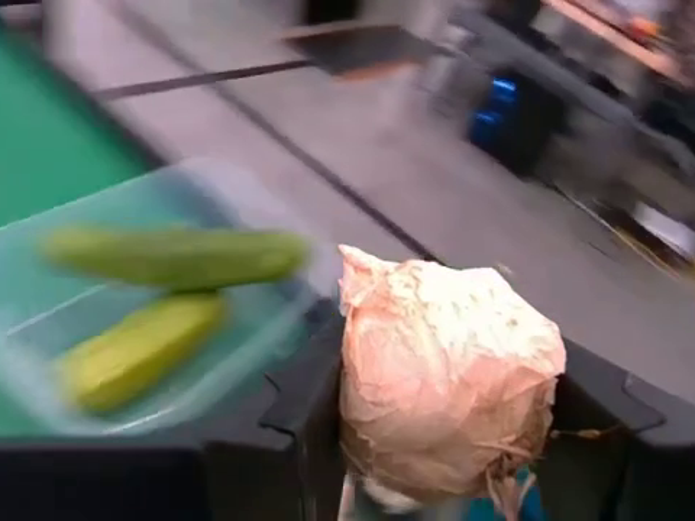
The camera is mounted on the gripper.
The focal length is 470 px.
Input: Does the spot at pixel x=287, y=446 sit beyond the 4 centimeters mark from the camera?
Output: Yes.
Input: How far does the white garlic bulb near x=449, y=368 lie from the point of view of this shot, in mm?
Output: 75 millimeters.
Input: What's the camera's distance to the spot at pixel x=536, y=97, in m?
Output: 2.641 meters.
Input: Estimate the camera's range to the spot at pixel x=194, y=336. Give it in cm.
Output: 33.2 centimeters.
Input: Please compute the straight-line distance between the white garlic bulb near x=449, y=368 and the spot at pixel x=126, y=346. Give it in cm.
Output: 28.0 centimeters.
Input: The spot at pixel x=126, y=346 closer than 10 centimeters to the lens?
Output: No.
